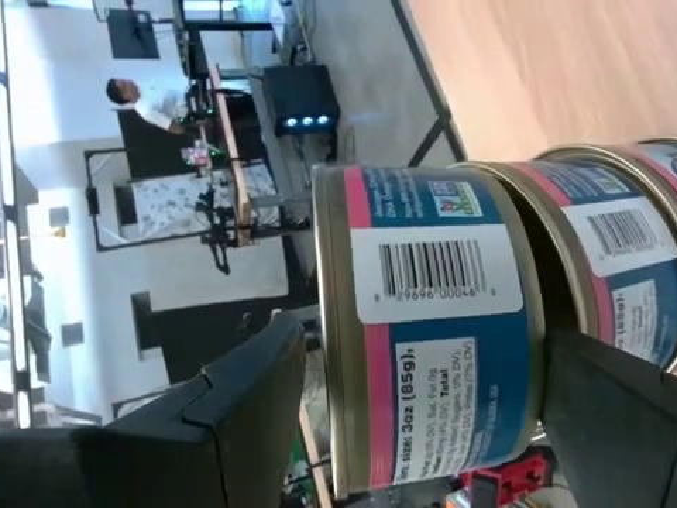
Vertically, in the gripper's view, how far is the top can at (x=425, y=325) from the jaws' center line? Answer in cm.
1.4cm up.
